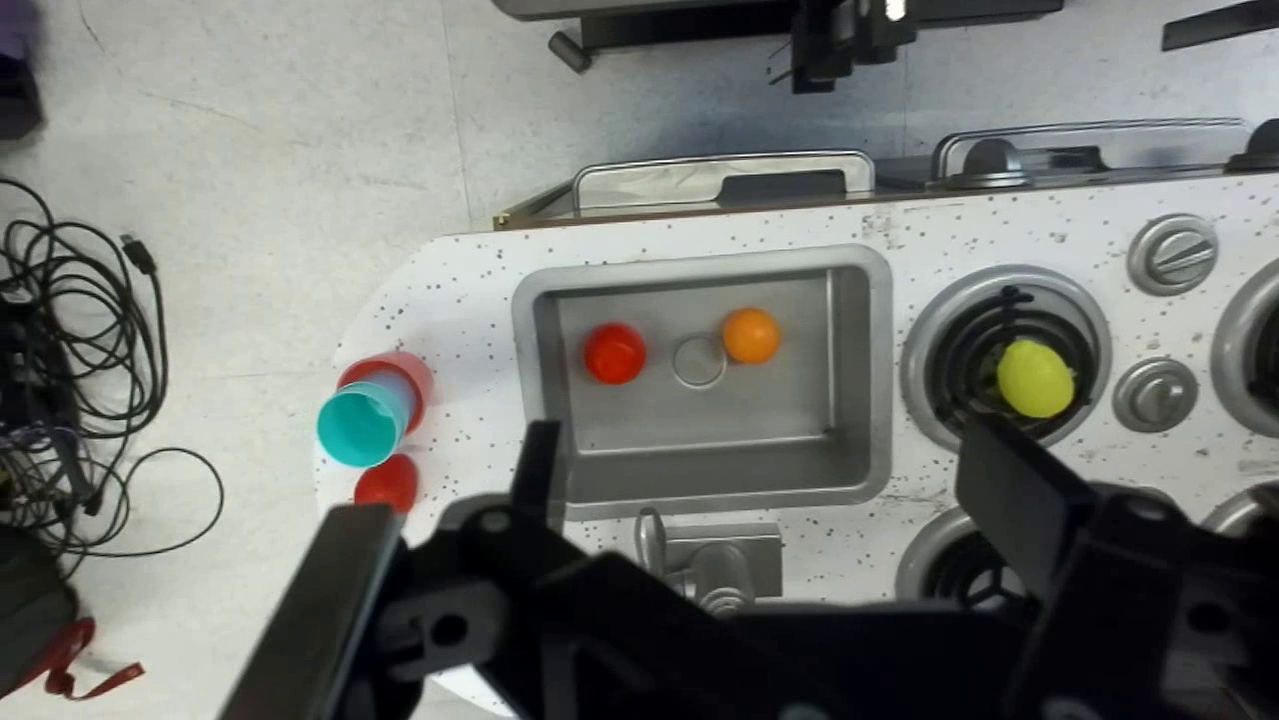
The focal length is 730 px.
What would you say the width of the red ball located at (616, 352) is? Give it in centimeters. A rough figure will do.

5 cm

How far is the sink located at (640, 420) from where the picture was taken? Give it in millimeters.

578 mm

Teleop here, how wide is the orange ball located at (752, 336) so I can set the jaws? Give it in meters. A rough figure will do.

0.04 m

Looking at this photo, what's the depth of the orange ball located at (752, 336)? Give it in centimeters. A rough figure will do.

53 cm

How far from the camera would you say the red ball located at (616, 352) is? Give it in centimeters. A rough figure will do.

53 cm

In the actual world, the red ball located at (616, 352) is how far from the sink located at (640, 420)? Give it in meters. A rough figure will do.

0.07 m

